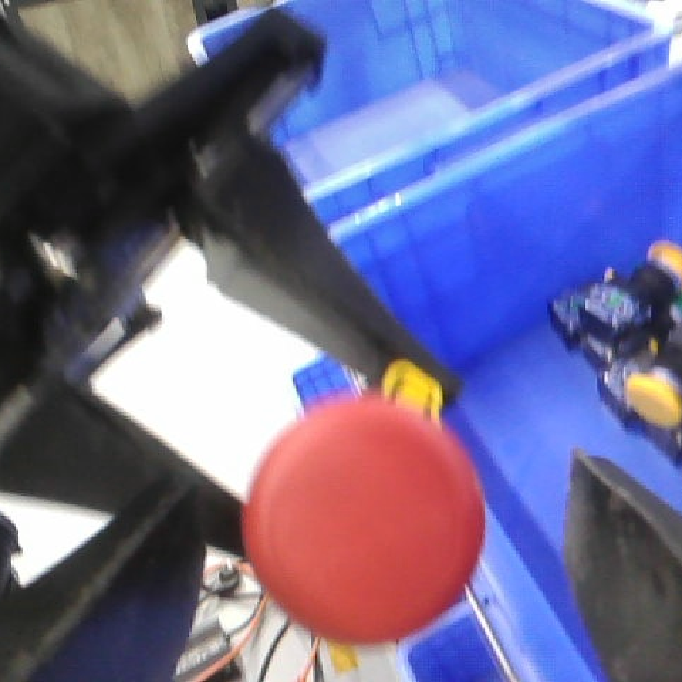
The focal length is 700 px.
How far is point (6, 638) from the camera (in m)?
0.070
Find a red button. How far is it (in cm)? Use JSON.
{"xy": [365, 507], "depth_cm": 10.9}
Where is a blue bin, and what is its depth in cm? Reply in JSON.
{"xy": [428, 78], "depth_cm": 90.2}
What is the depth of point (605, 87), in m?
0.516
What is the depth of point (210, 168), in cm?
14.6
